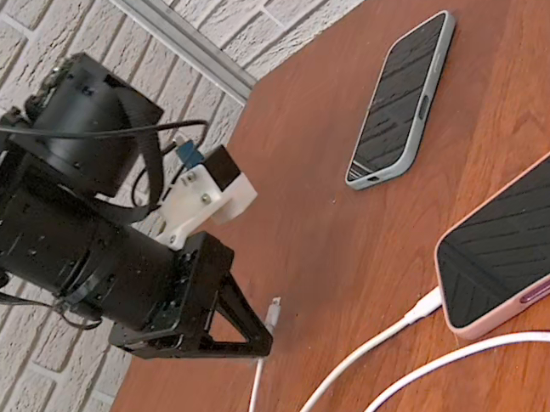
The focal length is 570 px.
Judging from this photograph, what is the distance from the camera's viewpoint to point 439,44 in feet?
1.605

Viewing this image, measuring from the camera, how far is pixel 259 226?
63.9cm

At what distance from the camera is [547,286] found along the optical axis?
0.908 ft

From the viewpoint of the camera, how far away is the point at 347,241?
467mm

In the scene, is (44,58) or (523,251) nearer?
(523,251)

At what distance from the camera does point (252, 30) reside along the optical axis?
0.878 metres

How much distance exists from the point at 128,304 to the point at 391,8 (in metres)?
0.448

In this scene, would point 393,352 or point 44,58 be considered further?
point 44,58

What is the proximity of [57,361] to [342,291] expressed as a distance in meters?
0.495

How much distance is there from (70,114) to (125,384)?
1.600 ft

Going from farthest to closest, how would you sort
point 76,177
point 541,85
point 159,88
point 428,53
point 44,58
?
point 159,88 → point 44,58 → point 428,53 → point 541,85 → point 76,177

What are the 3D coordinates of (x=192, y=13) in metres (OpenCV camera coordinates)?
(-0.121, -0.262, 0.905)

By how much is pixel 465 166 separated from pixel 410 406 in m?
0.160

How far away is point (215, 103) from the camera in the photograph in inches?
37.41

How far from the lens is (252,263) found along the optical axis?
0.600 meters

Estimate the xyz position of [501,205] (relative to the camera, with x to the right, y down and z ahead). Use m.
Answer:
(0.133, 0.001, 0.332)

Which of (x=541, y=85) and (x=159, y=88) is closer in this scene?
(x=541, y=85)

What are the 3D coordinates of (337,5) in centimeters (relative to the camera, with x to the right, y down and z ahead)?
(8.3, -23.9, 78.1)

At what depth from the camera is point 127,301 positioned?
0.357 meters

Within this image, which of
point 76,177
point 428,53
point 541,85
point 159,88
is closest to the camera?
point 76,177

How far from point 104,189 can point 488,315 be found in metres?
0.225

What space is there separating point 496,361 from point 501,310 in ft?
0.082

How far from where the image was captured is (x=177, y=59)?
0.925 m
